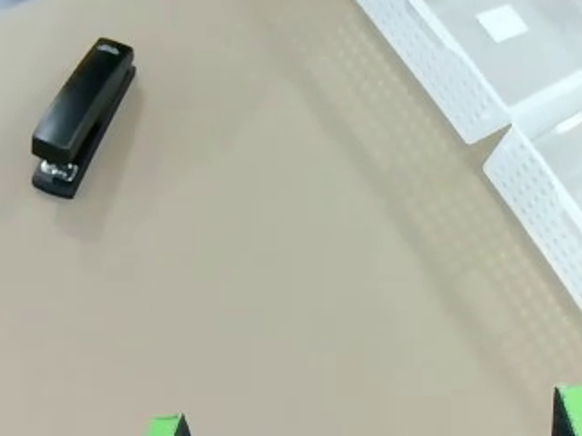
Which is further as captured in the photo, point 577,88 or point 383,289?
point 577,88

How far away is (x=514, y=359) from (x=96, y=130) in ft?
1.167

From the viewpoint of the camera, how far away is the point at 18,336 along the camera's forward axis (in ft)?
1.308

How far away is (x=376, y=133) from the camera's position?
0.521 m

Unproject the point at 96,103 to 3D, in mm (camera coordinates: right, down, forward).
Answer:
(-133, -79, 427)

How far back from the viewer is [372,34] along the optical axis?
22.18 inches

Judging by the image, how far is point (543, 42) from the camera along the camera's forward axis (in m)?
0.612

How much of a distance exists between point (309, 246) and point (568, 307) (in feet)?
0.727

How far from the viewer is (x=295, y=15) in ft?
1.818

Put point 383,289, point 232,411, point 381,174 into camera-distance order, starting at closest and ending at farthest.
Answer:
point 232,411 → point 383,289 → point 381,174

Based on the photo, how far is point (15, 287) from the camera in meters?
0.411

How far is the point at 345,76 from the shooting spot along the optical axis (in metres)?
0.538

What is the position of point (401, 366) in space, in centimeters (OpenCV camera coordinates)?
(7.8, 10.5, 44.8)

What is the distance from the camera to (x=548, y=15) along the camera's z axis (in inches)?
24.86

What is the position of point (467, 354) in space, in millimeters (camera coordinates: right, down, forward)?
(131, 101, 463)

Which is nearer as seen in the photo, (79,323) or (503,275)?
(79,323)

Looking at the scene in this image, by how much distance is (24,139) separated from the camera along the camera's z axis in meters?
0.454

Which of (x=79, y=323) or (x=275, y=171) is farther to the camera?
(x=275, y=171)

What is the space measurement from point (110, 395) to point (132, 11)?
31.2 cm

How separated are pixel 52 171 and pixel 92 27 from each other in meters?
0.143

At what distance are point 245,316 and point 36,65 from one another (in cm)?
25.7

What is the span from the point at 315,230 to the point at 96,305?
0.544 ft

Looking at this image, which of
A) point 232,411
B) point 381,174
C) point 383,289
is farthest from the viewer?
point 381,174
